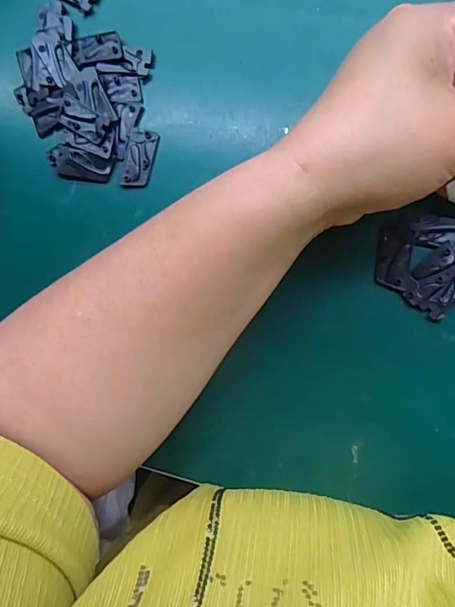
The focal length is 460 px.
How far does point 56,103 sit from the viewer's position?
0.279 meters

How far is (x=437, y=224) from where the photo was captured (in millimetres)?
245

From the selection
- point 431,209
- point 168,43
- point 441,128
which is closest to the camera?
point 441,128

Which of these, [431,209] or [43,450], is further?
[431,209]

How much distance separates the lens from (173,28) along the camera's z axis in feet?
0.901

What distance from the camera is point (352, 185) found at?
0.613 feet

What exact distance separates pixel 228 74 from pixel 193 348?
0.162 meters

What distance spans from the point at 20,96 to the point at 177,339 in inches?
7.60

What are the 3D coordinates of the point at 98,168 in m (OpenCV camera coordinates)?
(-0.078, -0.081, 0.279)

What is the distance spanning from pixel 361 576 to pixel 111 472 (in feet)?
0.409

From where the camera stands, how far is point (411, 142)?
180 millimetres

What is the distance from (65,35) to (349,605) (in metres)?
0.323

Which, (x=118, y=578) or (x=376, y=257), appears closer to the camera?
(x=118, y=578)

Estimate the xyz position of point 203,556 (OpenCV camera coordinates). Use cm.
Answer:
(-0.9, 9.2, 16.8)

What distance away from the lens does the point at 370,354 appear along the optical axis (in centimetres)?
25.6

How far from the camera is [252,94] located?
0.266 metres

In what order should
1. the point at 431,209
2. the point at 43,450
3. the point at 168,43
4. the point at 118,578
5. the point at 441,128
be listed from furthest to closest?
the point at 168,43 > the point at 431,209 > the point at 43,450 > the point at 441,128 > the point at 118,578

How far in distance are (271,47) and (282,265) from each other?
133 millimetres

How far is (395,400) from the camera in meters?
0.254

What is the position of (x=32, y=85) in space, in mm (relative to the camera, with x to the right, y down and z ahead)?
(-119, -134, 283)

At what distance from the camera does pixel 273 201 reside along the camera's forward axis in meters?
0.187

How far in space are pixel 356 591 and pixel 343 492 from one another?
0.323ft

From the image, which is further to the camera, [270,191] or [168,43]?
[168,43]
